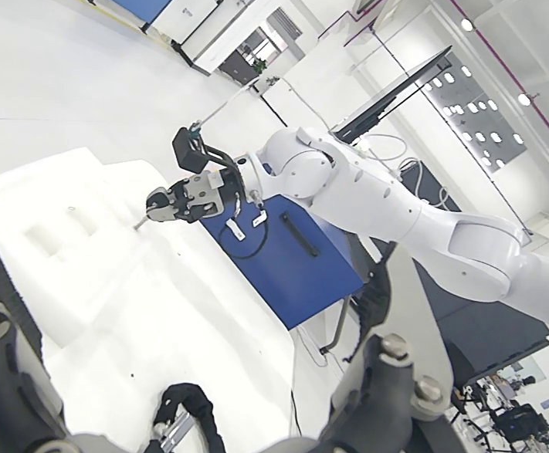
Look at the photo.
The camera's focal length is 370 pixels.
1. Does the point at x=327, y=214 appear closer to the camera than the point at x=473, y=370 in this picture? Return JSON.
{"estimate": true}
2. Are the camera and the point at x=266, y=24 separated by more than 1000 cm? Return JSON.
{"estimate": false}
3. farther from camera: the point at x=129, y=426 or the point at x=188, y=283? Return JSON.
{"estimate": "point at x=188, y=283"}
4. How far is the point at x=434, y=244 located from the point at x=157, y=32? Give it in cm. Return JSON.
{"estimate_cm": 631.8}
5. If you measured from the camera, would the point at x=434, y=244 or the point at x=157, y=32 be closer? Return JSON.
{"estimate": "point at x=434, y=244"}
